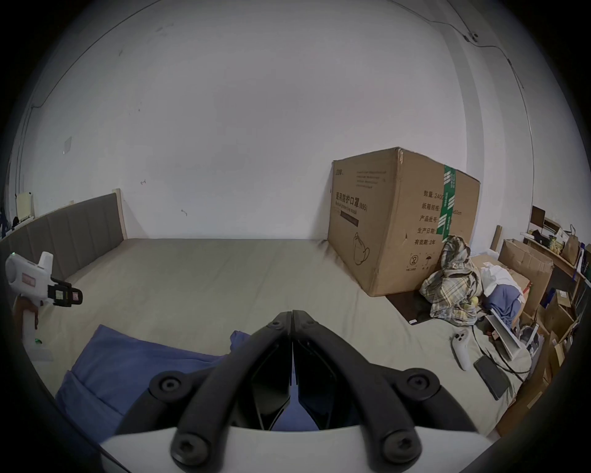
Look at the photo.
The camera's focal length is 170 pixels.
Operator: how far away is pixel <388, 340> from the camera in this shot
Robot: Approximately 37 centimeters.
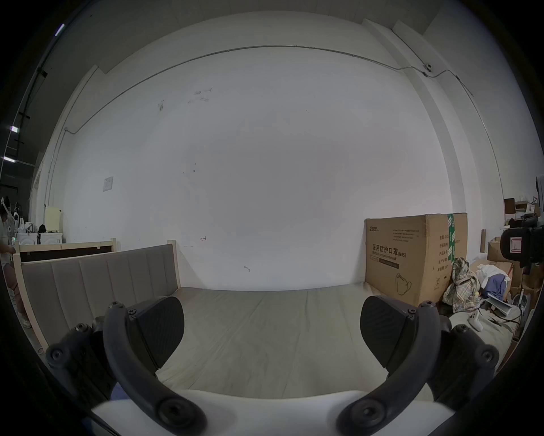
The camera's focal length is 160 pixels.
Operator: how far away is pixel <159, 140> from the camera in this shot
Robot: Approximately 121 centimeters.
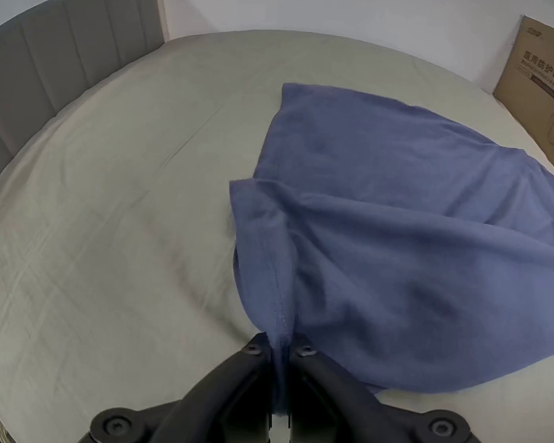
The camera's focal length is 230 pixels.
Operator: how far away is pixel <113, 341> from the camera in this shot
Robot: Approximately 11 centimeters.
